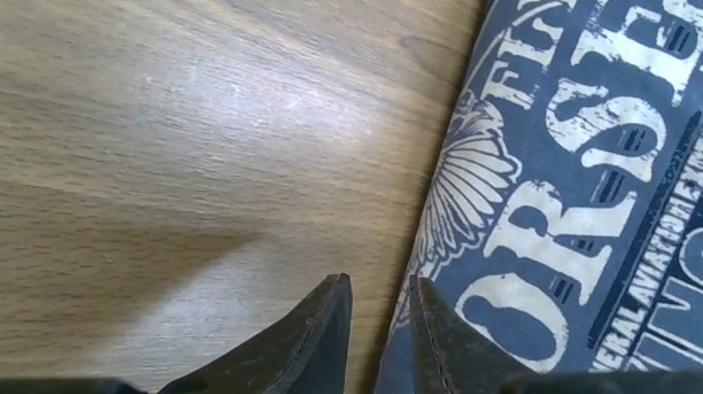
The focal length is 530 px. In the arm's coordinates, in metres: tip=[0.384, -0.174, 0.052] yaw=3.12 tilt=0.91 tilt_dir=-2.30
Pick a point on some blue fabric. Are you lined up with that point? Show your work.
Blue fabric: at (624, 217)
Where the gripper would land if lowered straight down: (311, 256)
Error right in the picture ≈ 0.077 m
Error up in the picture ≈ 0.013 m
Picture right, in the arm's axes = (cos(yaw), sin(yaw)) = (cos(3.12), sin(3.12)) = (-1.000, 0.022)
Picture up, in the arm's axes = (-sin(yaw), cos(yaw)) = (-0.022, -1.000)
Move = error right · picture right + error up · picture up = 0.077 · (-1.000, 0.022) + 0.013 · (-0.022, -1.000) = (-0.077, -0.011) m
Target = tip + move = (0.384, -0.174) + (-0.077, -0.011) = (0.307, -0.185) m
Distance to move = √((-0.077)² + (-0.011)²) = 0.078 m
Lined up (within 0.02 m)? 0.078 ≥ 0.02, so no
